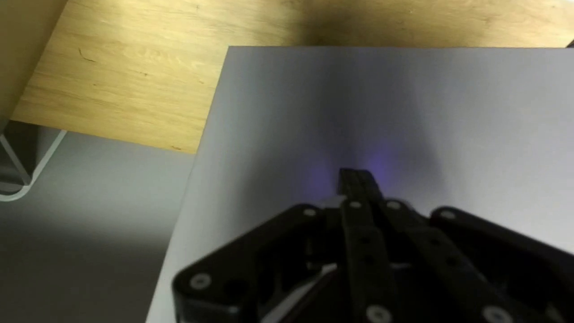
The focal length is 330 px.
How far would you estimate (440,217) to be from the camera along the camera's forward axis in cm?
11.9

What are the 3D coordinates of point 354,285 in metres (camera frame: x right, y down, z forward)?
(0.015, 0.028, 0.076)

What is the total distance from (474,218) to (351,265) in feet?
0.20

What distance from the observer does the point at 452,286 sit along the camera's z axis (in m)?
0.08

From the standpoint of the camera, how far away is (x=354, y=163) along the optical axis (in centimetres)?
18.9

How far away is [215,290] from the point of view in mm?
84

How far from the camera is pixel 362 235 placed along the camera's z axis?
0.10 m

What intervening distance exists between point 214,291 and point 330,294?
0.03 metres

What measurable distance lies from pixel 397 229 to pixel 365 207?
0.02 m

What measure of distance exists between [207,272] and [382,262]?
4.7 cm

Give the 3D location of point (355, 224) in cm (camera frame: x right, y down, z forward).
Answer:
(2.2, 2.0, 11.0)

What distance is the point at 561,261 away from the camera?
0.10m

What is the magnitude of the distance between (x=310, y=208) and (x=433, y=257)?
0.148ft

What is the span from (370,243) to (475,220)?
0.05m

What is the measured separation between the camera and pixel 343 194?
0.493 ft

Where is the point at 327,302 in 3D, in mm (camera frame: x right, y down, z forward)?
(10, 35, 82)

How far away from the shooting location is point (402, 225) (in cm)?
11.1

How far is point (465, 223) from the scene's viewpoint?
114mm
